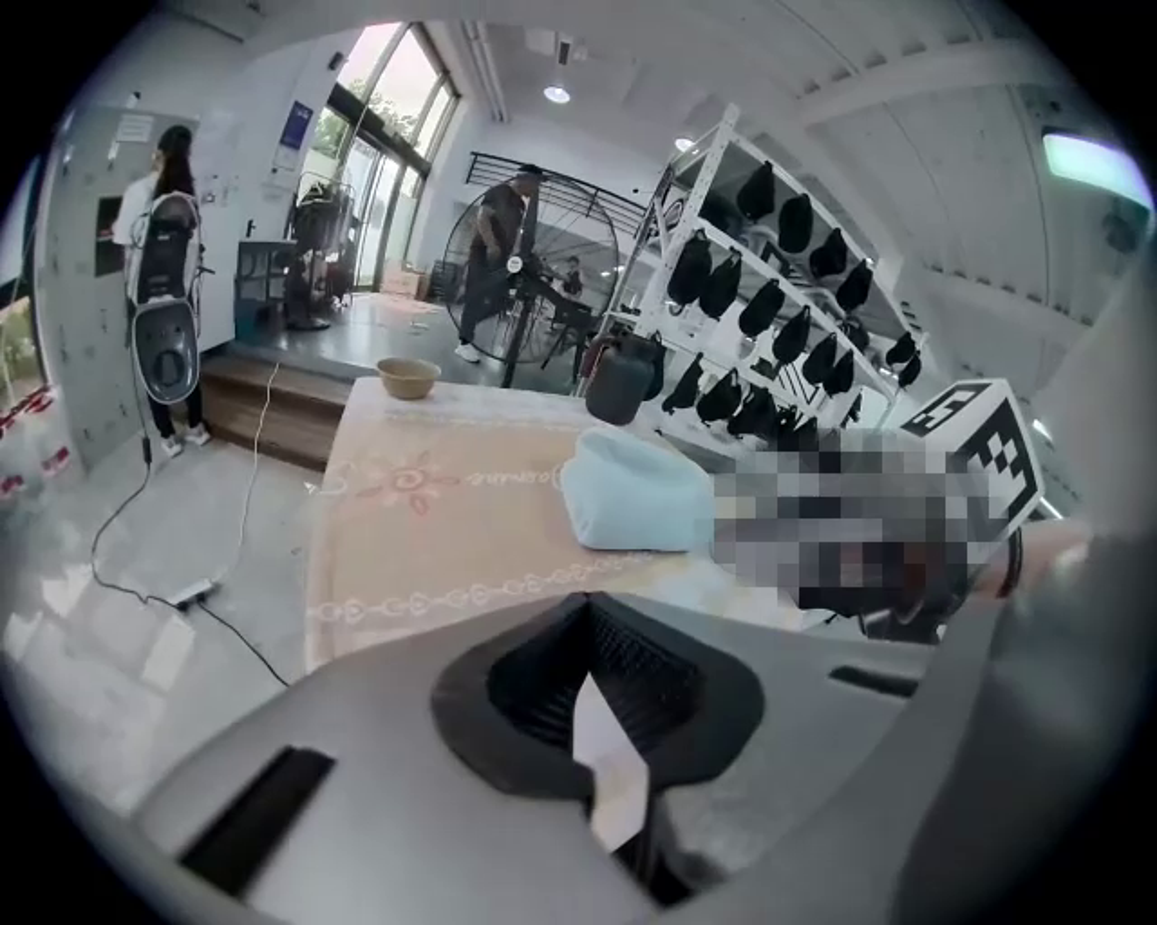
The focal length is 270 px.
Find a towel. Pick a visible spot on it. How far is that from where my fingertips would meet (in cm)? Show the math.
Where the fingertips would meet: pixel (601, 581), depth ≈ 11.0 cm
Towel: pixel (635, 492), depth ≈ 31.2 cm
Forward = object depth − fingertip depth = 31.2 − 11.0 = 20.2 cm
Right of the fingertips ≈ 5.4 cm
Down from the fingertips ≈ -1.2 cm
Straight-line distance = √(forward² + right² + down²) = √(20.2² + 5.4² + (-1.2)²) = 20.9 cm
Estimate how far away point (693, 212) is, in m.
0.741
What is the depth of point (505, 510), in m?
0.310
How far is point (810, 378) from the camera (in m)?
1.116
